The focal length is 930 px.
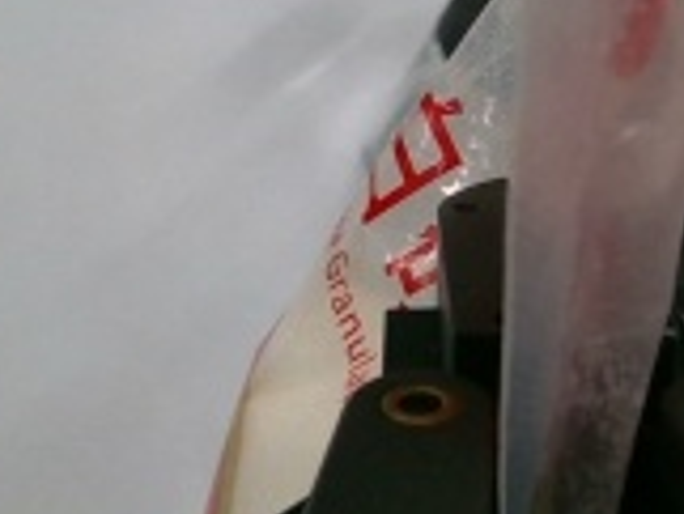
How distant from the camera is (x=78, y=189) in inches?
11.78

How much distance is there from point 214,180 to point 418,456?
25.5cm

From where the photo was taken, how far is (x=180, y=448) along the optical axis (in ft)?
0.888

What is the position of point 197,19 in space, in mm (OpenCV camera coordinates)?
(-53, -89, 349)

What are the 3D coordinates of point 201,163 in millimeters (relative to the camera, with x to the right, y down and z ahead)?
(-47, -32, 319)

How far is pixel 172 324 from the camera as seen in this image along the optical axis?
0.288 meters

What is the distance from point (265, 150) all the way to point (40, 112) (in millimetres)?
75

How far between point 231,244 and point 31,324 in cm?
6.7

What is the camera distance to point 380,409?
0.253ft

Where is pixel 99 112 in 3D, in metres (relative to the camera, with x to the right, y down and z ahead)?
(-0.079, -0.048, 0.315)

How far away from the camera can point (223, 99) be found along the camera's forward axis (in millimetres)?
335

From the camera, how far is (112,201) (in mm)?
301

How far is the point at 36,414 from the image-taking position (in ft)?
0.859

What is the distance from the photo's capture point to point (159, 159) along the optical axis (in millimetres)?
315

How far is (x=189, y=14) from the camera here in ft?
1.142

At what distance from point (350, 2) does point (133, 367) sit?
0.183m
